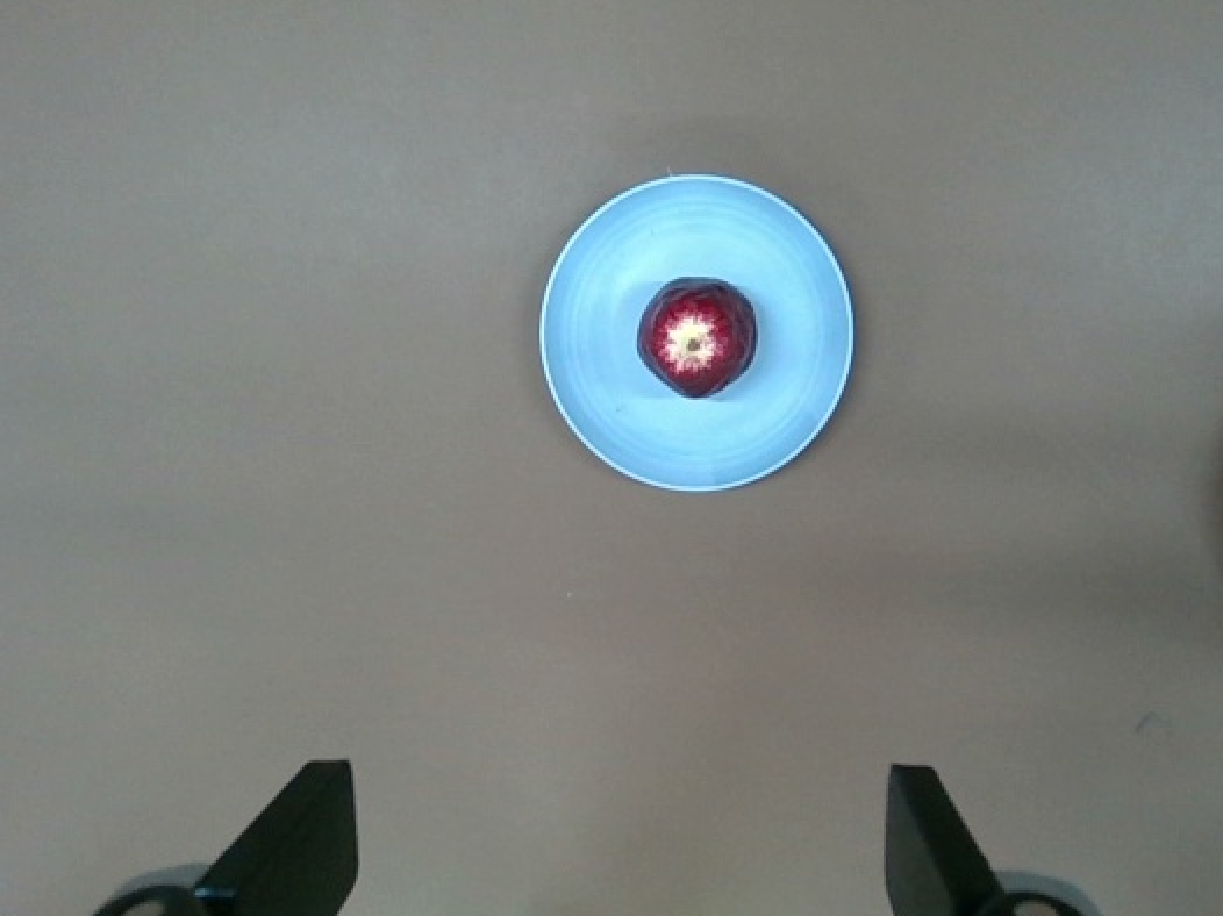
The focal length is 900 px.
- If you rescaled a life-size picture of the blue plate at [673, 229] to the real size of the apple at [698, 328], would it get bigger?
- No
- If told to leave out the wider object, which of the blue plate at [673, 229] or the apple would you keep?
- The apple
